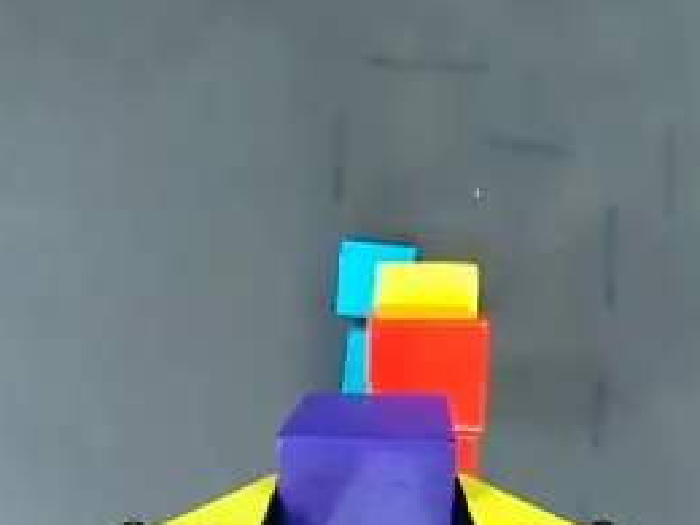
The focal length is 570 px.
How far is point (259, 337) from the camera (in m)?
0.256
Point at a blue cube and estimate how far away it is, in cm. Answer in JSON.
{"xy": [356, 275], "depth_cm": 22.5}
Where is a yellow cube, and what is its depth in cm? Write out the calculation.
Position in the image: (415, 289)
Edges: (375, 290), (477, 290)
Span in pixels = 477 - 375 = 102 px
Actual span ≈ 3.0 cm
Distance from the camera = focal length * actual span / span in pixels = 570 * 3.0 / 102 = 16.8 cm
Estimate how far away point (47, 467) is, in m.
0.259
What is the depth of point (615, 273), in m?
0.254
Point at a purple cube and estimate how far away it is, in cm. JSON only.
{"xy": [362, 459], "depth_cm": 10.4}
